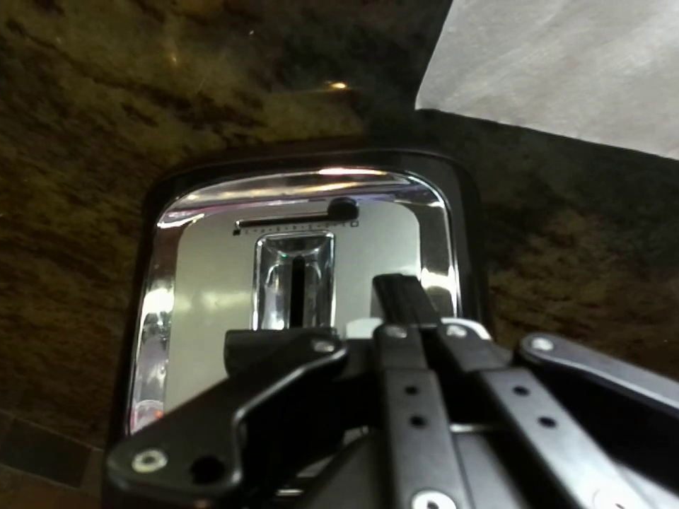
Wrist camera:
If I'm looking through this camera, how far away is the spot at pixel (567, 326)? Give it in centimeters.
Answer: 39.3 centimeters.
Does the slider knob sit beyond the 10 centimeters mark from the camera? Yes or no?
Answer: Yes.
